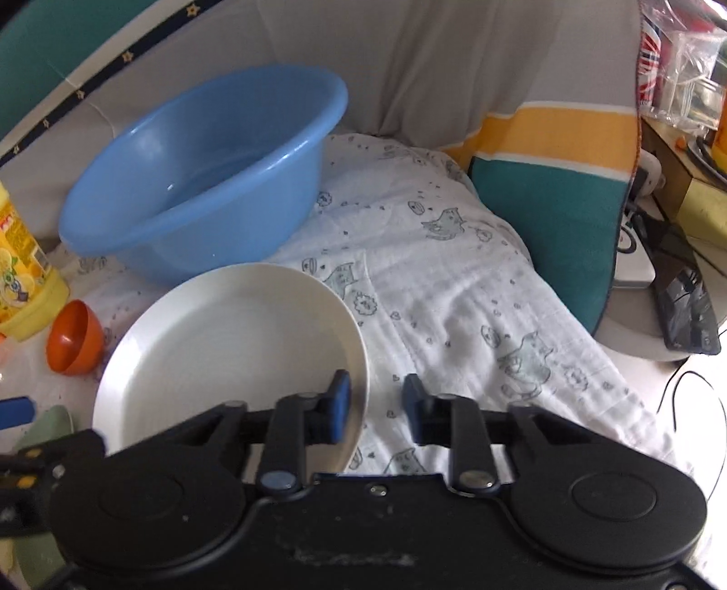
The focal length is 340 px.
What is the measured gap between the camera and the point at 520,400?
0.515ft

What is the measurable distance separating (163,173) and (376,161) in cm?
24.6

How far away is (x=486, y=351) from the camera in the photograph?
0.591ft

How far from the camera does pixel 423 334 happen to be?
0.193 meters

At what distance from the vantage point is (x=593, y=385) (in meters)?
0.156

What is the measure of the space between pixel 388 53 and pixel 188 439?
382mm

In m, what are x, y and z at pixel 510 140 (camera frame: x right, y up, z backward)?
(0.130, 0.155, -0.285)

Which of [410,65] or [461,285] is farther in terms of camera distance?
[410,65]

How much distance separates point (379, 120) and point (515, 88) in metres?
0.166

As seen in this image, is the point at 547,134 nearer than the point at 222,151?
Yes

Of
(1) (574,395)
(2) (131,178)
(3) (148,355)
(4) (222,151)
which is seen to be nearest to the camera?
(1) (574,395)

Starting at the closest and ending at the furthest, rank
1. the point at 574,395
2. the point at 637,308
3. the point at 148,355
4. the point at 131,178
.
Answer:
the point at 574,395
the point at 148,355
the point at 637,308
the point at 131,178

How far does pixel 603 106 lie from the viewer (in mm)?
184

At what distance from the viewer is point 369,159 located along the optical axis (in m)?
0.329

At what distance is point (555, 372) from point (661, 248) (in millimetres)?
249

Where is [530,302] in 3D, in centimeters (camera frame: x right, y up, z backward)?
(9.8, -0.2, -20.2)

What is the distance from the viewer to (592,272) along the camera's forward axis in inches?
9.28

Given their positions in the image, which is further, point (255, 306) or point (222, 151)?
point (222, 151)

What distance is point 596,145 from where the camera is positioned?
203mm

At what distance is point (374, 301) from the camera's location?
213 mm

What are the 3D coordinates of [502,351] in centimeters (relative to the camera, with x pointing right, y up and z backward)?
(7.0, -2.9, -17.8)

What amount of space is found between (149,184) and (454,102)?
0.358 m

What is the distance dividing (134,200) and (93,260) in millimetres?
101
